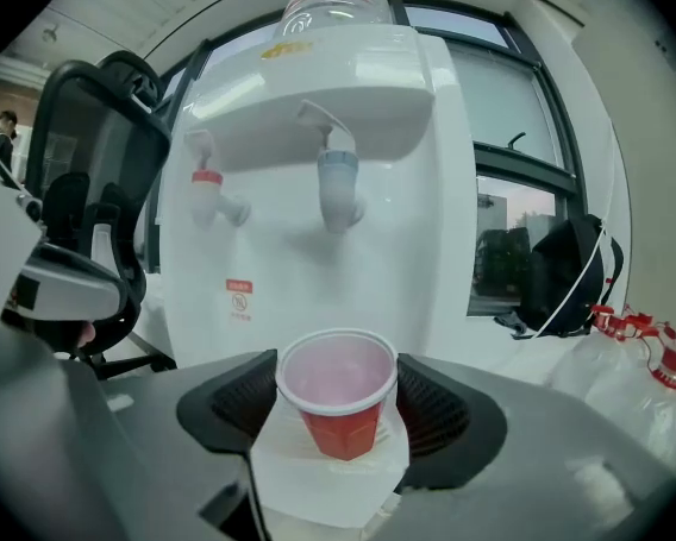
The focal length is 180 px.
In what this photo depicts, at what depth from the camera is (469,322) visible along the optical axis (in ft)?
1.918

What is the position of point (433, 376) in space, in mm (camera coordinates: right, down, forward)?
(40, 44, 64)

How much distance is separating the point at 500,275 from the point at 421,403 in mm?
998

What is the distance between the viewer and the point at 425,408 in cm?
6.3

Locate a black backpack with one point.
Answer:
[562, 272]

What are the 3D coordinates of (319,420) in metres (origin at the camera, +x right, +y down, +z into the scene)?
(-0.009, 0.071, 0.071)

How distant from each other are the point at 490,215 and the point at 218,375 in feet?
3.456

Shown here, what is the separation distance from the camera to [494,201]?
670 millimetres

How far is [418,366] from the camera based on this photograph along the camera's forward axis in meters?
0.075

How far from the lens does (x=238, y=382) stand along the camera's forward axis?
0.199 ft

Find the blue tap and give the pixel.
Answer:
(338, 189)

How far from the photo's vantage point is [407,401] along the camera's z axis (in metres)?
0.075

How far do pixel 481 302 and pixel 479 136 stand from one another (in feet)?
2.392

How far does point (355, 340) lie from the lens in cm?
10.7

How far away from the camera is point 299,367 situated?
0.301 ft
